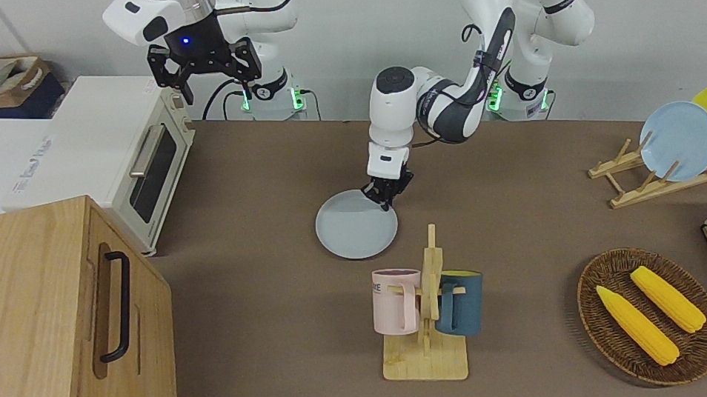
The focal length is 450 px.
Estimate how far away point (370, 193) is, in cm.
98.5
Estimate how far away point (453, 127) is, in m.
0.84
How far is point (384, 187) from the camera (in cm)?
99.3
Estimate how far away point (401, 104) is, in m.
0.81
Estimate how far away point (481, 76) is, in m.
0.82
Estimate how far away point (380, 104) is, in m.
0.81
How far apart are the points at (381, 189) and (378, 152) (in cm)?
13.1
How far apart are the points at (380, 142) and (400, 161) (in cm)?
5.4
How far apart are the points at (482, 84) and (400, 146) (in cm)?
19.2
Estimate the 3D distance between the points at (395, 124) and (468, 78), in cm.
15.9
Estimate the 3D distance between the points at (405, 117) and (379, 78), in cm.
8.2
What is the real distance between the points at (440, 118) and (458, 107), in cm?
3.9
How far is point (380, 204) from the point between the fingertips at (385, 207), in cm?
2.3
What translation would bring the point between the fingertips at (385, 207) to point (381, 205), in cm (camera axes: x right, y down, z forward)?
-0.9, -0.5, -2.4
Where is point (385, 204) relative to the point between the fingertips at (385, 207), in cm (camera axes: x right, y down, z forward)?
0.1, -0.7, -2.7
